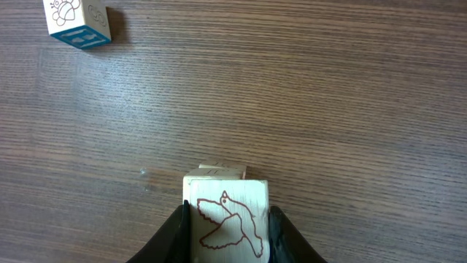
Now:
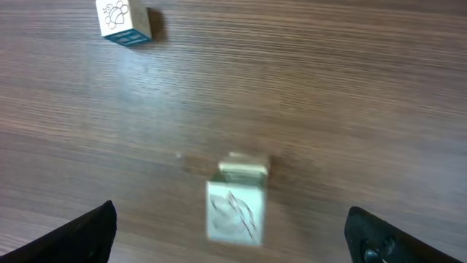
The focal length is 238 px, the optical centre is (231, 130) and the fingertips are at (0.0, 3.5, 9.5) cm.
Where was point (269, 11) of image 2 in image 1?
[240, 8]
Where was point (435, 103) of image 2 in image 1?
[423, 102]
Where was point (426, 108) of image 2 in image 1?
[414, 108]
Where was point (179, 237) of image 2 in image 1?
out of view
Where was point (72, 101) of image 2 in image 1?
[17, 112]
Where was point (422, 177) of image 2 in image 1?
[415, 184]
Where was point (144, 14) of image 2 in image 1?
[103, 13]
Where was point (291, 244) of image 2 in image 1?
out of view
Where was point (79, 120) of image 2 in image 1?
[24, 134]
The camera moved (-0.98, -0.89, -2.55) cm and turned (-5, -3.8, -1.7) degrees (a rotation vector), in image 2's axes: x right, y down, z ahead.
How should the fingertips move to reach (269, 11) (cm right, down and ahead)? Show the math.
Match in image 1: (240, 8)
Lens distortion: small
Corrected for the turn = (240, 8) rotated by (5, 3.8, 1.7) degrees = (261, -20)
Disparity in y = -20 - 11 = -31 px
Pixels from centre = -20 - 130 = -150 px
Depth = (focal length * move down - pixels from centre * move ahead) / disparity = (238 * (-0.89) - (-150) * (-2.55)) / (-31) = (-211.82 - 382.5) / (-31) = -594.32 / (-31) = 19.2 cm
Right of the camera = (x - centre x) * depth / focal length = (269 - 231) * 19.2 / 238 = 3.1 cm
Down from the camera = (y - centre y) * depth / focal length = (11 - 130) * 19.2 / 238 = -9.6 cm
From the fingertips = (right, down, depth) - fingertips = (3.1, -9.6, 19.2) - (0.0, 3.5, 9.5) = (3.1, -13.1, 9.7) cm
If I closed now, would that point be between the fingertips? no
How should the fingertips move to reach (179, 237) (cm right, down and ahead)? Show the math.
Match in image 1: out of view, so can't triangulate
Estimated depth ≈ 22.9 cm
Right of the camera = (x - centre x) * depth / focal length = (179 - 231) * 22.9 / 238 = -5.0 cm
Down from the camera = (y - centre y) * depth / focal length = (237 - 130) * 22.9 / 238 = 10.3 cm
From the fingertips = (right, down, depth) - fingertips = (-5.0, 10.3, 22.9) - (0.0, 3.5, 9.5) = (-5.0, 6.8, 13.4) cm
If I closed now, would that point be between the fingertips? no
